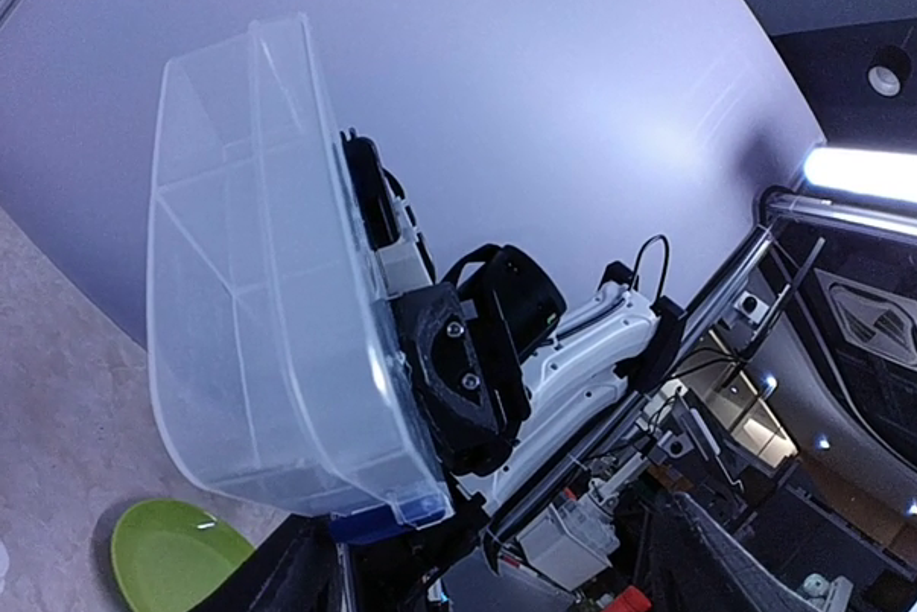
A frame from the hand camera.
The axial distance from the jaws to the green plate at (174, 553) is 12cm.
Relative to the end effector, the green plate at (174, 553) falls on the left.
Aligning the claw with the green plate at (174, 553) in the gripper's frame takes 23cm to the left and 24cm down.
